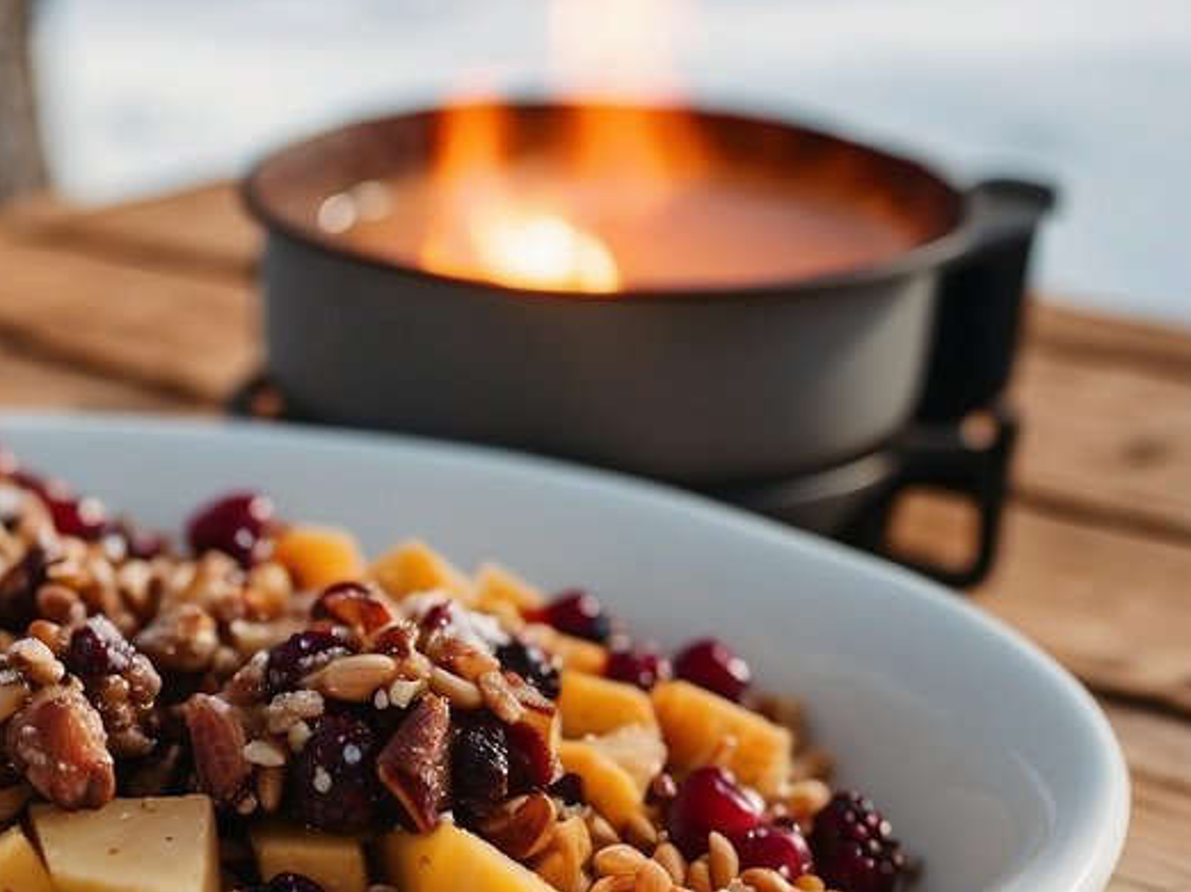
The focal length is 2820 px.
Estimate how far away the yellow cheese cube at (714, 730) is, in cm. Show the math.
Edges: (655, 714), (792, 769)
Real span ≈ 2.3 cm
Span in pixels = √((792 − 655)² + (769 − 714)²) = 148 px
Distance = focal length × real span / span in pixels = 2820 × 2.3 / 148 = 43.8 cm
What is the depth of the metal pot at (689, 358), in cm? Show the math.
Edges: (239, 195), (1012, 379)
Real span ≈ 15.1 cm
Span in pixels = √((1012 − 239)² + (379 − 195)²) = 795 px
Distance = focal length × real span / span in pixels = 2820 × 15.1 / 795 = 53.6 cm
